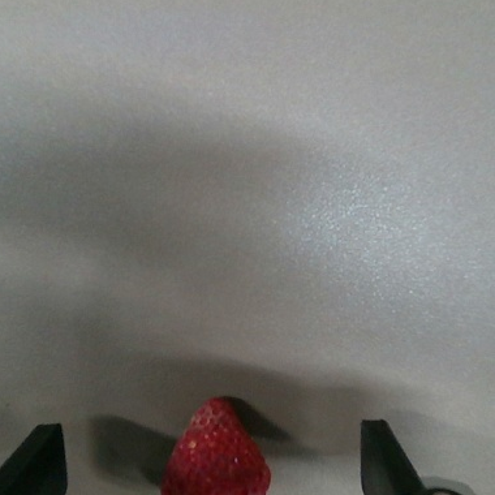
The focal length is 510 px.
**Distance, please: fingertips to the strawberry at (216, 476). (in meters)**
0.026 meters

